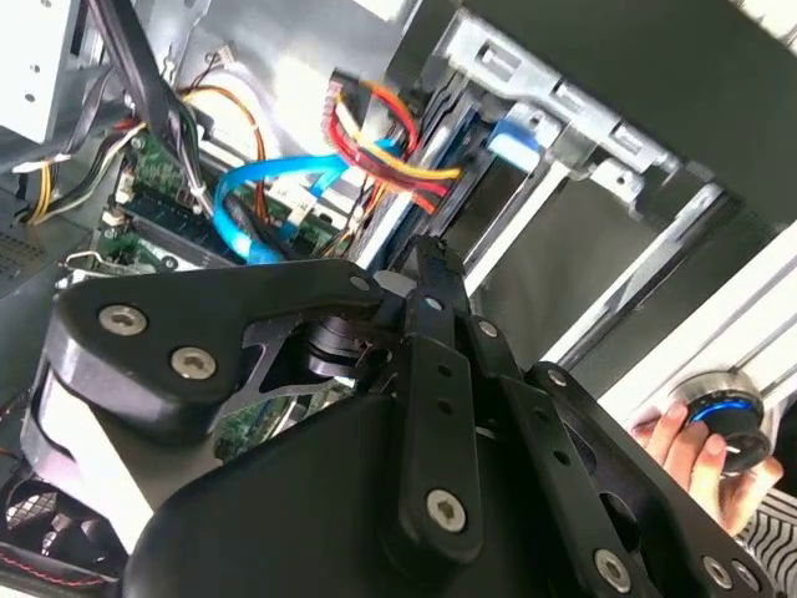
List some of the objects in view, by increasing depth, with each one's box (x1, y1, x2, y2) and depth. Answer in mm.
- black cable bundle: [87, 0, 213, 214]; 220 mm
- black cable bundle: [62, 69, 112, 156]; 225 mm
- black cable bundle: [49, 133, 125, 211]; 305 mm
- green circuit board: [132, 132, 336, 250]; 315 mm

